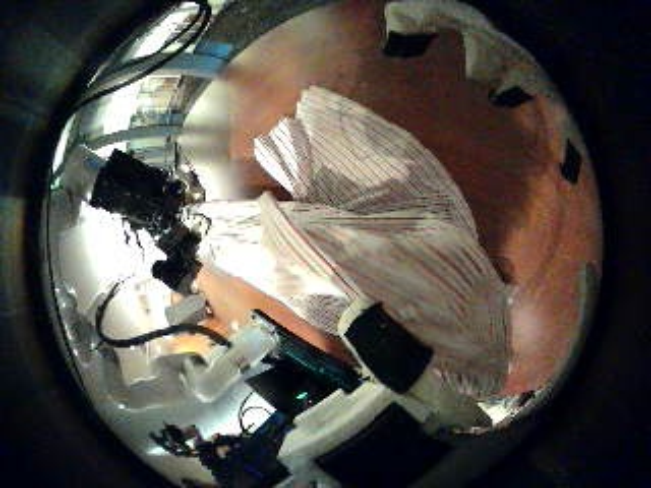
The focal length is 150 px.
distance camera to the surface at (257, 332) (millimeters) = 443
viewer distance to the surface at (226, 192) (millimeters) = 275
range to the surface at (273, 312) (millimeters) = 297
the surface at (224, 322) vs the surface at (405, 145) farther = surface at (224, 322)
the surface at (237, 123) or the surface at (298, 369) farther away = surface at (298, 369)
